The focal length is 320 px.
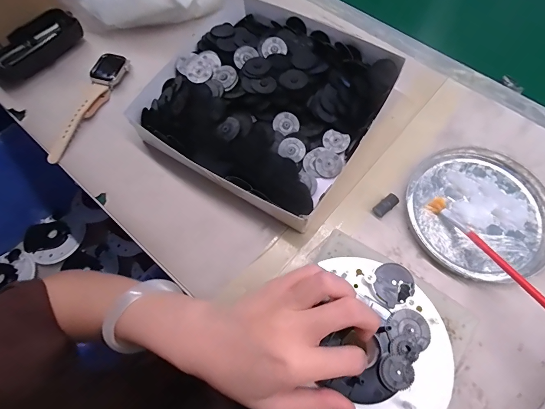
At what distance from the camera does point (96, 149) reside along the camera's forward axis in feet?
1.12

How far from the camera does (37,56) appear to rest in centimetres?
39.8

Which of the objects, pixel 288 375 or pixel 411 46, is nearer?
pixel 288 375

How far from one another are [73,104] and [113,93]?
0.04 meters

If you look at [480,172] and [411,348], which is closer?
[411,348]

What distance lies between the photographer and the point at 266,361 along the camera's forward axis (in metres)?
0.18

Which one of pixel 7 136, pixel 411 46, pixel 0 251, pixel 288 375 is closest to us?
pixel 288 375

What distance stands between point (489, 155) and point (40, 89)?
49.9 centimetres

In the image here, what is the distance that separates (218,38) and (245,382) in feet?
1.09

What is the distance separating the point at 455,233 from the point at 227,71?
271mm

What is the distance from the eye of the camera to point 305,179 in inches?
12.36

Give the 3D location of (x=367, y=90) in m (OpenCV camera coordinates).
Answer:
(0.095, -0.115, 0.320)

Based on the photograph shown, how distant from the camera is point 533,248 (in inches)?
11.07

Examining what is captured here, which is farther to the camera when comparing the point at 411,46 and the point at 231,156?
the point at 411,46

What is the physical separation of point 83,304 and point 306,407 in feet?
0.66

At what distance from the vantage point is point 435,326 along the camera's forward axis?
22.4cm

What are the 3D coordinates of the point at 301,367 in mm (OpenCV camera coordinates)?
(16, 89, 175)

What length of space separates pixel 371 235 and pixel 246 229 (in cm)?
11.6

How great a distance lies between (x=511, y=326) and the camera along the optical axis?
0.26 meters

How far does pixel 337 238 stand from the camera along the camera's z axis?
264 millimetres

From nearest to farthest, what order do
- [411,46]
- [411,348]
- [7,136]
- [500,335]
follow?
1. [411,348]
2. [500,335]
3. [411,46]
4. [7,136]

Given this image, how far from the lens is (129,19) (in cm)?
38.2

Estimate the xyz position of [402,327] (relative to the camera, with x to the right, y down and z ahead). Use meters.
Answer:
(0.087, 0.082, 0.213)
